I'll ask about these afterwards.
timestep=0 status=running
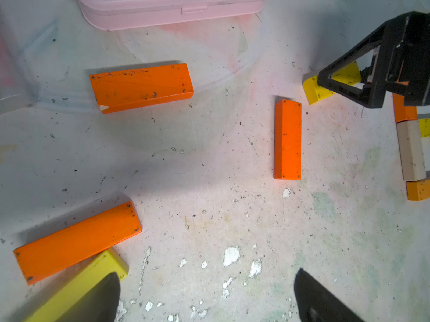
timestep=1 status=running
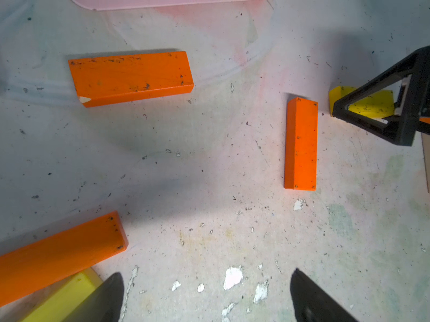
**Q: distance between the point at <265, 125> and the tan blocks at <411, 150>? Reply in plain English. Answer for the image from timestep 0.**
From the point at <265, 125> to the tan blocks at <411, 150> it is 0.253 m.

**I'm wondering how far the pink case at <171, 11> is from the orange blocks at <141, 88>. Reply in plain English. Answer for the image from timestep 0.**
The 3D distance between the orange blocks at <141, 88> and the pink case at <171, 11> comes to 0.075 m.

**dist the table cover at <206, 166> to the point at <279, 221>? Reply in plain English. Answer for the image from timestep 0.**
The distance from the table cover at <206, 166> to the point at <279, 221> is 0.111 m.

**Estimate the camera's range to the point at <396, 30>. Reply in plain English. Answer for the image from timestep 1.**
The camera's distance to the point at <396, 30> comes out to 0.276 m.

